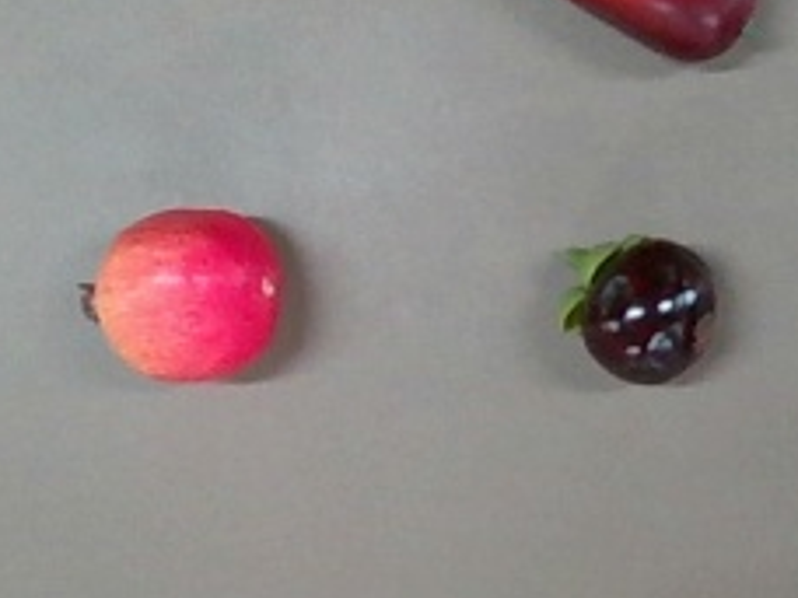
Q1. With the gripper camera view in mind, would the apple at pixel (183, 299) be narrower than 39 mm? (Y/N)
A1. N

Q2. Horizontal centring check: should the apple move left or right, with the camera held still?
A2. Right

